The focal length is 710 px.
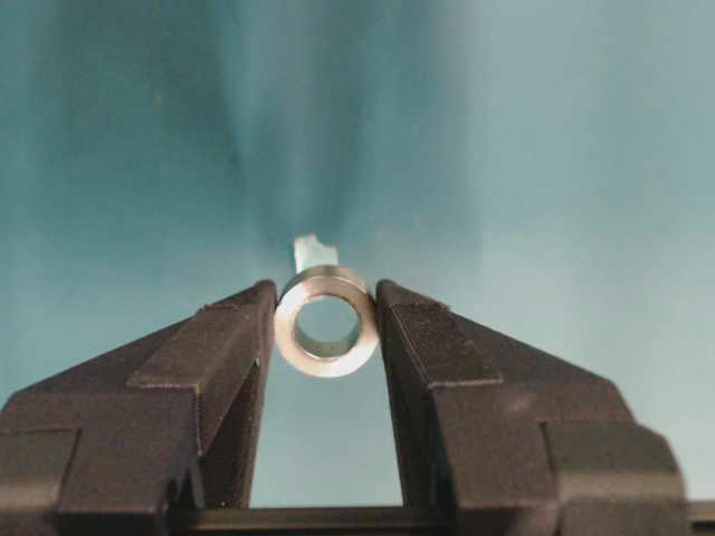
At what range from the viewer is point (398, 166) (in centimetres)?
19.5

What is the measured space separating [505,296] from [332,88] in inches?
2.94

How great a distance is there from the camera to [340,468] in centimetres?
20.5

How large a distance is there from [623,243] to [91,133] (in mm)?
150

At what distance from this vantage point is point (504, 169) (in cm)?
19.5

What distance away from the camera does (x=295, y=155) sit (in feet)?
0.635

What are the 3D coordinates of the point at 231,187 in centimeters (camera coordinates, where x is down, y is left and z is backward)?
(-2.1, 3.1, -19.4)

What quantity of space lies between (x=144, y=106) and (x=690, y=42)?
150 mm

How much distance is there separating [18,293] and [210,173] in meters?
0.064

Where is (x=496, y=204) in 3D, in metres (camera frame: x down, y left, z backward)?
(-0.016, -0.042, -0.196)

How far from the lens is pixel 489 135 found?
194 mm

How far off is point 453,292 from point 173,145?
8.7 centimetres

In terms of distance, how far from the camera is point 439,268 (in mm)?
198

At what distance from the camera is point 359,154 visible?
19.4 cm

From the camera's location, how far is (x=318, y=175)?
7.65 inches

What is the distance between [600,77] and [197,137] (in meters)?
0.111

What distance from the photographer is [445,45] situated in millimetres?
192

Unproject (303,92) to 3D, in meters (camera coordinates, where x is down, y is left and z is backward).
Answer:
(-0.046, 0.011, -0.192)
